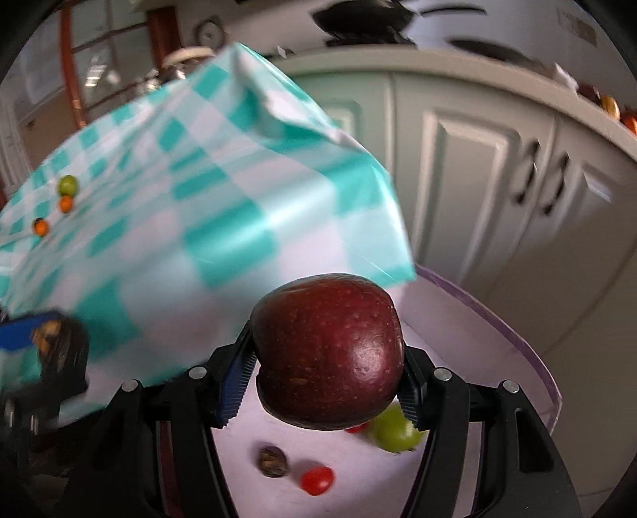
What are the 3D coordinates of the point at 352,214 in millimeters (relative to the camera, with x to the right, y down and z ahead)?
(26, -40, 195)

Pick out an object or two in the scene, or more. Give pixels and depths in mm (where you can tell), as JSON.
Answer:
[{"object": "checked tablecloth", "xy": [159, 223], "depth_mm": 172}, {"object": "red cherry tomato", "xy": [317, 480]}, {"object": "dark red apple", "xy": [329, 355], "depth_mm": 74}, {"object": "green fruit", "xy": [68, 185]}, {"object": "small dark fruit", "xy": [273, 461], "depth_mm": 209}]

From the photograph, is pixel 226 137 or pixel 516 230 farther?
pixel 516 230

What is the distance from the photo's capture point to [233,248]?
0.505 feet

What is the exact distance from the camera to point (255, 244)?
0.528 feet

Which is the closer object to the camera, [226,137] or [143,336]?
[143,336]

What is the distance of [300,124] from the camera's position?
0.809 feet

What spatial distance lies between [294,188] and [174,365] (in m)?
0.172

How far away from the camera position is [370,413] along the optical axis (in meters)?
0.075

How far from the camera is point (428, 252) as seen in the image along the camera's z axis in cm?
53.2

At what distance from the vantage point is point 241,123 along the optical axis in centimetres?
28.9

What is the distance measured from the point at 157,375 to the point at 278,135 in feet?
0.913

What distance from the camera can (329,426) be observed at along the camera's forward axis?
0.245 ft

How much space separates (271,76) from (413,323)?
0.399 metres

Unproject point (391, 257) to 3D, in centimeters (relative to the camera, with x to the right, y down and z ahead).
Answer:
(6.3, -0.6, 21.3)

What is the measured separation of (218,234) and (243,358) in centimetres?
9.1

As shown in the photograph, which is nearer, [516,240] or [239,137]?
[239,137]

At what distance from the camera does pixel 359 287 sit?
0.091 metres
